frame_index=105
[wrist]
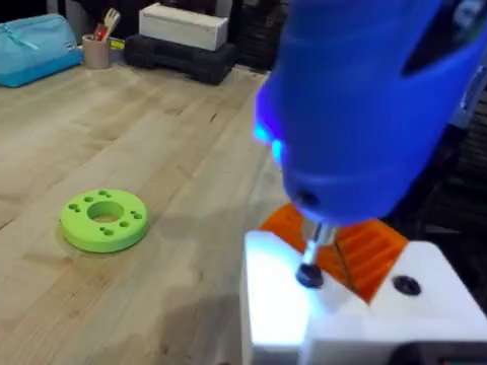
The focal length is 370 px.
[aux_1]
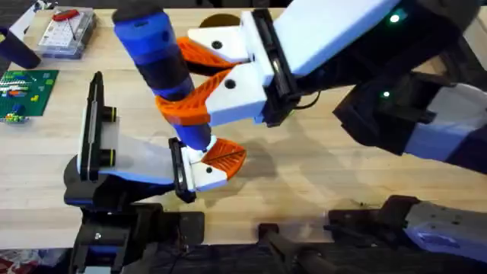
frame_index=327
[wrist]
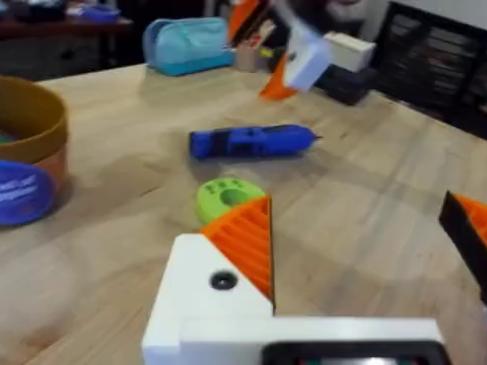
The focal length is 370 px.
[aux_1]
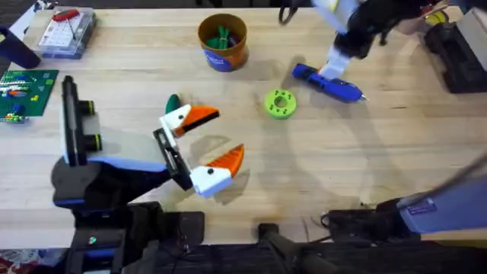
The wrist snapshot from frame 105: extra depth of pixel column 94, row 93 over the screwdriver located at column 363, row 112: 566 millimetres
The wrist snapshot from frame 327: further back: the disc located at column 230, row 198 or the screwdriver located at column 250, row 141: the screwdriver
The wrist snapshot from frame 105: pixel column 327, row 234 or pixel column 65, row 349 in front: pixel column 327, row 234
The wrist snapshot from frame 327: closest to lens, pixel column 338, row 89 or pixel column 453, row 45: pixel column 338, row 89
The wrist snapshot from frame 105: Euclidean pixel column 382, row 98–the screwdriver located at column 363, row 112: 6 millimetres
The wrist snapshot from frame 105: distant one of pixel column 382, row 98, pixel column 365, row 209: pixel column 365, row 209
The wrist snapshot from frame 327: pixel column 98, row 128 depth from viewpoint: 529 millimetres
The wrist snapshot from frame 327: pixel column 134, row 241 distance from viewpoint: 372 millimetres
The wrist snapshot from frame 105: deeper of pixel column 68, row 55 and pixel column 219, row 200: pixel column 68, row 55
